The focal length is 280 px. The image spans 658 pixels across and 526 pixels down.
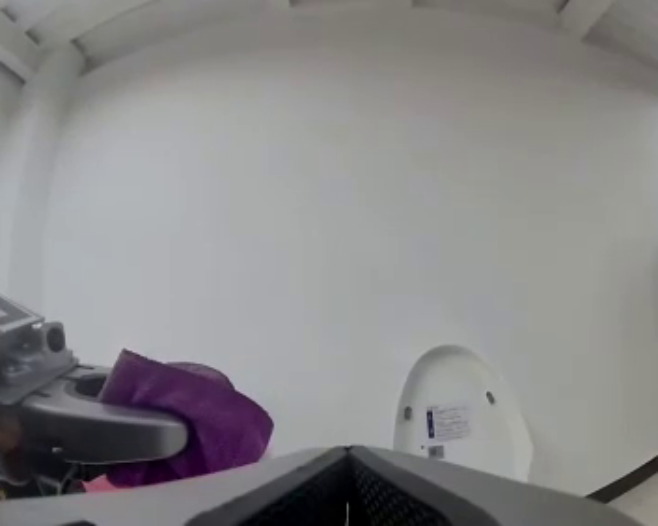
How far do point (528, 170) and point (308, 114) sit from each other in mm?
938

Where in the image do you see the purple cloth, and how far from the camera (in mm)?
[219, 422], 162 mm

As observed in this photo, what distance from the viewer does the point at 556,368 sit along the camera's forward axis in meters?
0.865

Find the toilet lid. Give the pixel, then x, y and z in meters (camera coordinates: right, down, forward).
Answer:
(457, 411), at (0.375, 0.430, 0.704)

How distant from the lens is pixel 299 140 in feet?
3.413

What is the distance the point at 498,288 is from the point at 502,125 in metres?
0.728

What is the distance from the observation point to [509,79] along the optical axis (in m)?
1.123

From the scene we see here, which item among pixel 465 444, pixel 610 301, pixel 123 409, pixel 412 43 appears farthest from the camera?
pixel 412 43

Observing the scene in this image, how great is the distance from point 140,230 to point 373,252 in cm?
88.2

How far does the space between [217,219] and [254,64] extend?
75.1 cm

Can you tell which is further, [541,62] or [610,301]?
[541,62]

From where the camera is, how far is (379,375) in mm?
862

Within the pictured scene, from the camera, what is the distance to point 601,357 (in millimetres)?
870

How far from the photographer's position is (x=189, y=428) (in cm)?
15.5

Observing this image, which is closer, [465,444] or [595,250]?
[465,444]

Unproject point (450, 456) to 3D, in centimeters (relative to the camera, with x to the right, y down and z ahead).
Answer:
(34.6, 55.4, 65.7)

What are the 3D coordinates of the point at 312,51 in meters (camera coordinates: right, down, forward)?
(-0.088, -0.961, 1.144)

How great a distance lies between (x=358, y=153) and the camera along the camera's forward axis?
3.357ft

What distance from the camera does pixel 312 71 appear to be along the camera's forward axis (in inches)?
43.89
